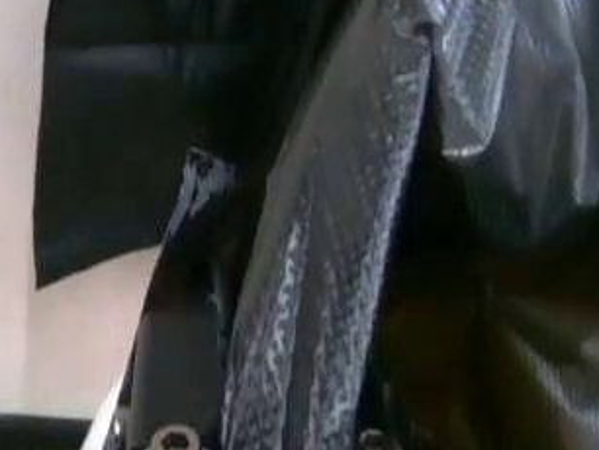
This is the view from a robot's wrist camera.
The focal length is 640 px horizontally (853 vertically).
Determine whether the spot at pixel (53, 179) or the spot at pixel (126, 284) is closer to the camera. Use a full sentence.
In this photo, of the spot at pixel (53, 179) and the spot at pixel (126, 284), the one closer to the camera is the spot at pixel (53, 179).
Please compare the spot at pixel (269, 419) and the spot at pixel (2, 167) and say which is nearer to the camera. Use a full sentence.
From the camera's viewpoint, the closer of the spot at pixel (269, 419) and the spot at pixel (2, 167) is the spot at pixel (269, 419).
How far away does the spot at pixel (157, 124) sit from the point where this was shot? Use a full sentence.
The spot at pixel (157, 124) lies at roughly 38.4 centimeters from the camera.
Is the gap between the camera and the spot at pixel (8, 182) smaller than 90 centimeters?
yes
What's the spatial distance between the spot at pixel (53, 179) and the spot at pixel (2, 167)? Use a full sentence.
The distance of the spot at pixel (53, 179) from the spot at pixel (2, 167) is about 8.0 centimeters.
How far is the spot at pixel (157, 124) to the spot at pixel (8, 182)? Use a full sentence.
distance from the spot at pixel (157, 124) to the spot at pixel (8, 182) is roughly 11.4 centimeters
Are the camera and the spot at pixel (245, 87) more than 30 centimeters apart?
yes
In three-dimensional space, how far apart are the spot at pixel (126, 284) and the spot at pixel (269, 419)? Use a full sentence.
The Euclidean distance from the spot at pixel (126, 284) to the spot at pixel (269, 419) measures 40.4 centimeters.
